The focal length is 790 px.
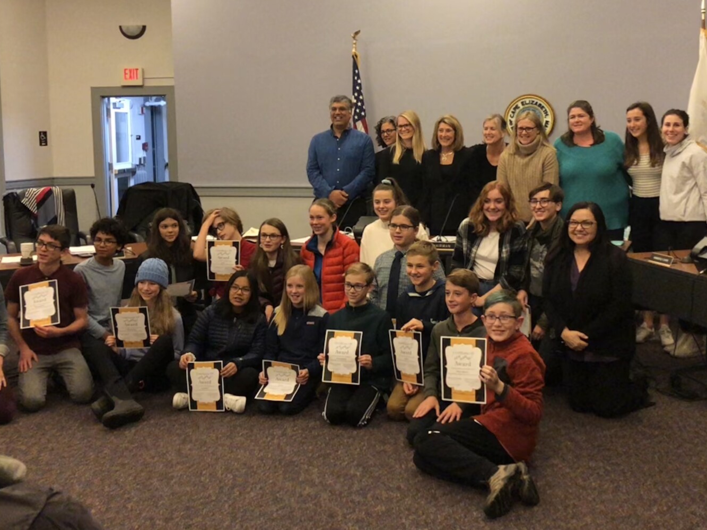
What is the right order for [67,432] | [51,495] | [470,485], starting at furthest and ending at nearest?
[67,432]
[470,485]
[51,495]

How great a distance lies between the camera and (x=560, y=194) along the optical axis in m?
4.32

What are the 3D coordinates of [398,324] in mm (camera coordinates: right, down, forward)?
(233, 306, 4097)

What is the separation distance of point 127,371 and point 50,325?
1.68 ft

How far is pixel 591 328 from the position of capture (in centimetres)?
405

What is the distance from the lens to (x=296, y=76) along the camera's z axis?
7739 millimetres

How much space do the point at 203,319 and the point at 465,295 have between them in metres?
1.55

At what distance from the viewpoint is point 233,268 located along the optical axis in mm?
4744

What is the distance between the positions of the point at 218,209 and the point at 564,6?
3.70m

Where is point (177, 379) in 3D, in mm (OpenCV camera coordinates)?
(-967, 630, 4346)

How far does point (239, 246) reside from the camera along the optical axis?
4.83m

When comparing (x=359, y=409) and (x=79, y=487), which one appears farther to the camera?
(x=359, y=409)

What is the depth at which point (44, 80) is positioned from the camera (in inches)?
374

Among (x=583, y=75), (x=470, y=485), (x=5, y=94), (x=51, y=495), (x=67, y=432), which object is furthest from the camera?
(x=5, y=94)

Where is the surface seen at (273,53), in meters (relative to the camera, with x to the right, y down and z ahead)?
(-0.79, -2.09, 7.80)

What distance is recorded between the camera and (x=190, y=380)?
411 centimetres

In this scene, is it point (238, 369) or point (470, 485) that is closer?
point (470, 485)

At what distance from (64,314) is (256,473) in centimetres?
168

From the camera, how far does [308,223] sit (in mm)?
7975

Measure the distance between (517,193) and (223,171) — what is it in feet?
13.3

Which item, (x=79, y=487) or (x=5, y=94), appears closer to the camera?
(x=79, y=487)

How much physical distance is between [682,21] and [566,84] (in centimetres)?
102

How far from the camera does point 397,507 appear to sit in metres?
3.01
